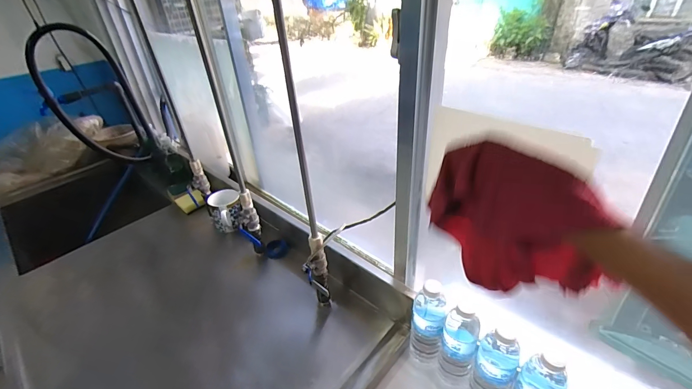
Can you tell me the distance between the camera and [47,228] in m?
1.170

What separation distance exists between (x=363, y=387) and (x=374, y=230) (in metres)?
0.770

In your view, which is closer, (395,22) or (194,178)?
(395,22)

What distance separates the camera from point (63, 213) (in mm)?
1212

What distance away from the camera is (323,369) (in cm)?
64.4

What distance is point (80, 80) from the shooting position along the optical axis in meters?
1.325

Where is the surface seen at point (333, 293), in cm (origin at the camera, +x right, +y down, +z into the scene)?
(-2.9, 23.5, 77.6)

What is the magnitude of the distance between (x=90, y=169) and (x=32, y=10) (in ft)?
1.871

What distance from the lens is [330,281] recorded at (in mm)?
773

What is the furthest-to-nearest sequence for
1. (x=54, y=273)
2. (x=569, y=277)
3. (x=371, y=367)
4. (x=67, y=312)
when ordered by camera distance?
(x=54, y=273) > (x=67, y=312) > (x=371, y=367) > (x=569, y=277)

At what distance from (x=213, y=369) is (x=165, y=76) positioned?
3.281ft

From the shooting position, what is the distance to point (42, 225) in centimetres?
116.1

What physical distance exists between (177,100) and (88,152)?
16.26 inches

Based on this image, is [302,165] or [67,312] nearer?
[302,165]

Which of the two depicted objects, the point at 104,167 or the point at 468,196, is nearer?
the point at 468,196

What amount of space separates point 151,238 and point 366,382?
2.554 ft

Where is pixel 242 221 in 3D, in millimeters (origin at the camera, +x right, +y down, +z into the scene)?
(-252, 65, 792)

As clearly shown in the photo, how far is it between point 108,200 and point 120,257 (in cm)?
50.7

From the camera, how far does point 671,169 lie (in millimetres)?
315

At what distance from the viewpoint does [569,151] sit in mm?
363

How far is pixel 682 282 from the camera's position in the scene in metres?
0.270

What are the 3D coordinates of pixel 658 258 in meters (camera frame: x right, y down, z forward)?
(0.276, 0.057, 0.287)

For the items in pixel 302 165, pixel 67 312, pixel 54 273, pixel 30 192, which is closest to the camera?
pixel 302 165
